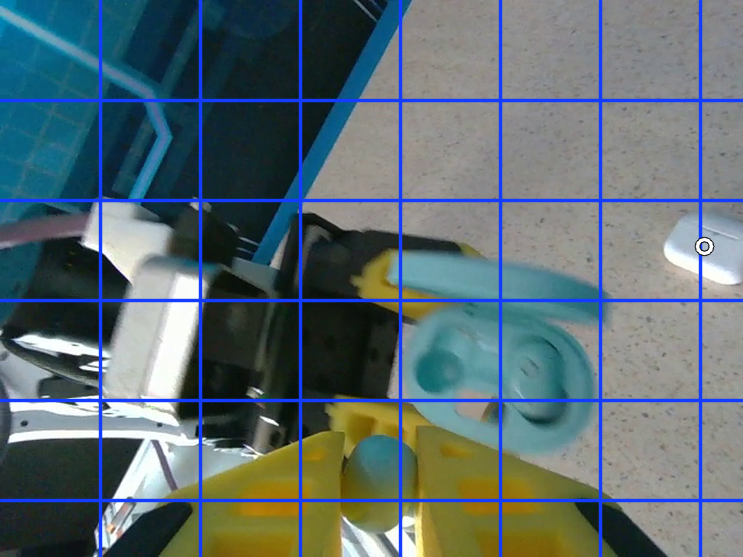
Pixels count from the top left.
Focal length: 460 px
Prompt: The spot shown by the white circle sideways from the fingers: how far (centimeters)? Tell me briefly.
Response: 24.0cm to the right, approximately.

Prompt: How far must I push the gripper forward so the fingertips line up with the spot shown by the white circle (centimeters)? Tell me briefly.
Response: 24.1cm or so.

